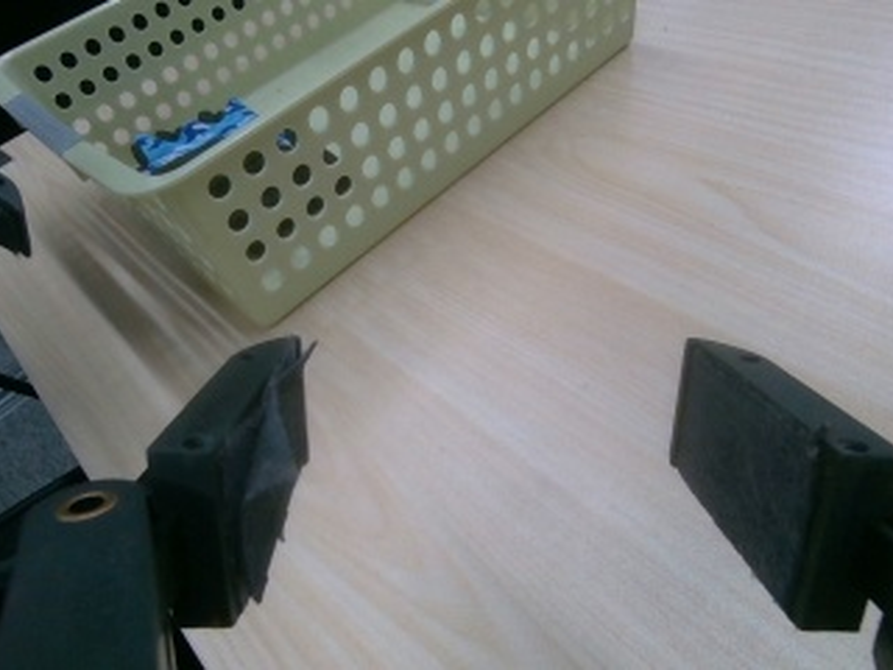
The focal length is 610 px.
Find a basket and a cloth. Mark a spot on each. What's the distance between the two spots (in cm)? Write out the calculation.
Basket: at (375, 138), depth ≈ 24.4 cm
Cloth: at (185, 135), depth ≈ 33.3 cm
Difference across the image ≈ 11.7 cm
Depth difference = 33.3 - 24.4 = 8.9 cm
Straight-line distance = √(difference across the image² + depth difference²) = √(11.7² + 8.9²) = 14.7 cm
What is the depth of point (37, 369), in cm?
27.6
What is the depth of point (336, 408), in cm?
22.5
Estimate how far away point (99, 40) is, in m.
0.33
